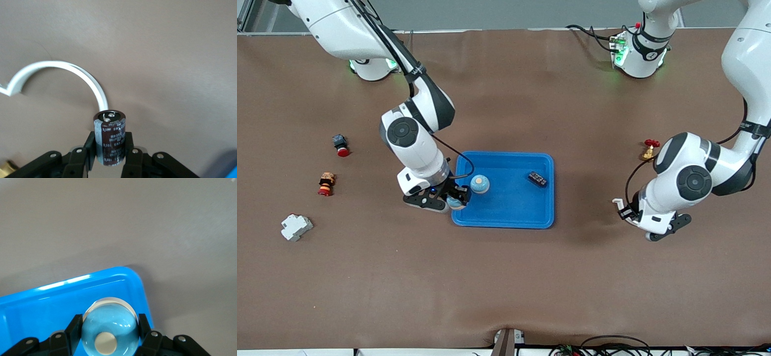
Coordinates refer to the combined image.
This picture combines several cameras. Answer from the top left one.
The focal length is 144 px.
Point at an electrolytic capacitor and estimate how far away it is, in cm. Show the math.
Location: (110, 136)
Edges: (109, 110), (109, 165)
Span in the image = 165 - 110 = 55 px
Real span ≈ 5.2 cm
Distance = focal length * real span / span in the image = 144 * 5.2 / 55 = 13.6 cm
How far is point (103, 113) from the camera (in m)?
0.142
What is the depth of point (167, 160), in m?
0.104
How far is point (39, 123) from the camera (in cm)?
25.8
